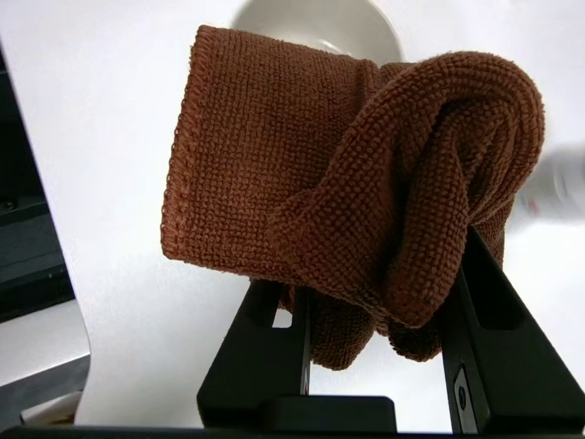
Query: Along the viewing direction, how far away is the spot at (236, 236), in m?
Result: ~0.090 m
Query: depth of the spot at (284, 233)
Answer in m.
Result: ~0.087 m
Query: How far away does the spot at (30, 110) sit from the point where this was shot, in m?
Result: ~0.273 m
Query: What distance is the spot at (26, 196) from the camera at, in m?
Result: ~0.371 m
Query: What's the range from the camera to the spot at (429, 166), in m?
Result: ~0.084 m
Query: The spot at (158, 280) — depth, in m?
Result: ~0.277 m
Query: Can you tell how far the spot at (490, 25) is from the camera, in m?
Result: ~0.350 m
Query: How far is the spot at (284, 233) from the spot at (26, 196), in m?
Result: ~0.365 m
